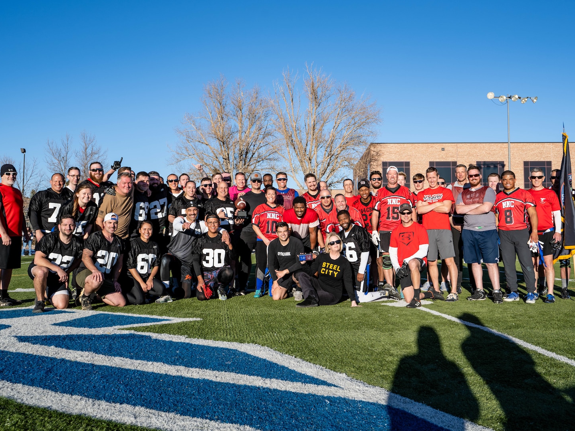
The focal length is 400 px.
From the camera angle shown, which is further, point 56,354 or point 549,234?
point 549,234

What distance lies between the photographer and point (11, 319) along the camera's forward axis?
196 inches

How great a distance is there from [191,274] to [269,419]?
4768mm

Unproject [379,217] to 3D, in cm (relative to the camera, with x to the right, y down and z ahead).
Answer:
(168, 3, 722)

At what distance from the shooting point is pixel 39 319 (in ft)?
16.6

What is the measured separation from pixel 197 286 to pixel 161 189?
2.06m

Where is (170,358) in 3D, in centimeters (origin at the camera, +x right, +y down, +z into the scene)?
(-100, 123, 348)

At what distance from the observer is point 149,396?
2.72 meters

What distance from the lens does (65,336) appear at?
4157 mm

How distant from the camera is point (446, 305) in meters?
5.89

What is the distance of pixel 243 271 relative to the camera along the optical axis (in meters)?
7.53

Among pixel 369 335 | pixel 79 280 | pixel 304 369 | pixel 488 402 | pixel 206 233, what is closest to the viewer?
pixel 488 402

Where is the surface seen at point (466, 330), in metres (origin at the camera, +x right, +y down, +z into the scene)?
(2.00, 1.28, 4.41)

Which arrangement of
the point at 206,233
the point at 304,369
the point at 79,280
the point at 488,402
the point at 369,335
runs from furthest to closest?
the point at 206,233 → the point at 79,280 → the point at 369,335 → the point at 304,369 → the point at 488,402

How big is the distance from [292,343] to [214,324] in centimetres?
124

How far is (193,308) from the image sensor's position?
5.91m

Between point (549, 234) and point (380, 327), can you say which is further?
point (549, 234)

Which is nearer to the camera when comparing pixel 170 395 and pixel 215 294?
pixel 170 395

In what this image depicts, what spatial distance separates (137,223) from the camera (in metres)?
6.94

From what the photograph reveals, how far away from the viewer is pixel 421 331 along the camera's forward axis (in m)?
4.38

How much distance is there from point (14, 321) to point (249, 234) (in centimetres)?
383

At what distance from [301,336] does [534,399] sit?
2.18 metres

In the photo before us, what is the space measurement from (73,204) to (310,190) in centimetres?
418
